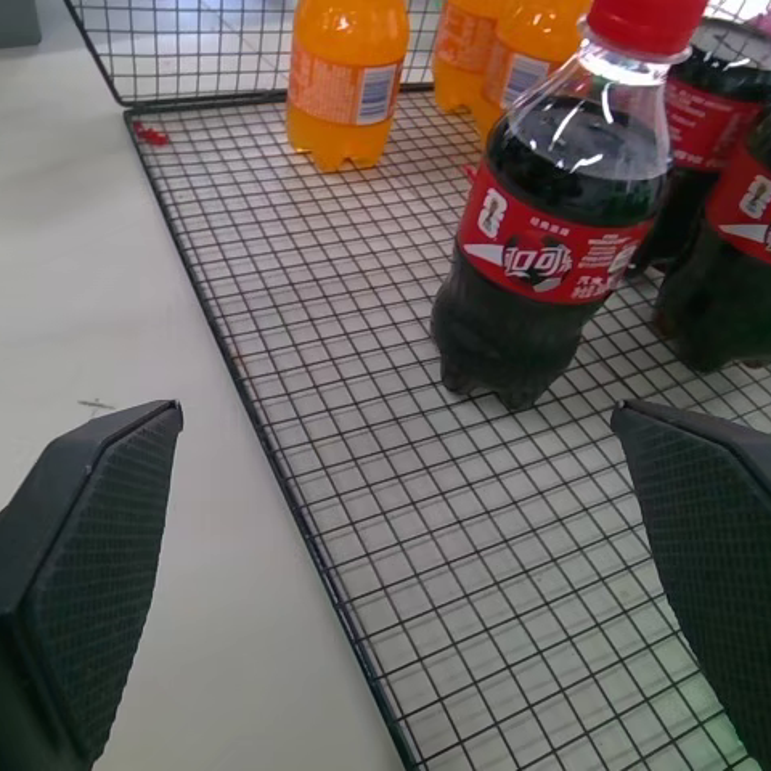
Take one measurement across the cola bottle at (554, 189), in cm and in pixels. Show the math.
Physical size ≈ 6.2 cm
Endpoints: (479, 166), (653, 220)
Size in pixels = √((653 - 479)² + (220 - 166)²) = 182 px
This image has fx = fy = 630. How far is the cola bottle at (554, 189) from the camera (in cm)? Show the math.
Distance from the camera = focal length · physical size / size in pixels = 630 · 6.2 / 182 = 21.5 cm
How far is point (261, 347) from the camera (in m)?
0.280
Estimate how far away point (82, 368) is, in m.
0.257
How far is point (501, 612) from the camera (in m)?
0.213
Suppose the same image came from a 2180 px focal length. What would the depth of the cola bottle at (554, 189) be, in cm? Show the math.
Distance from the camera = focal length · physical size / size in pixels = 2180 · 6.2 / 182 = 74.3 cm
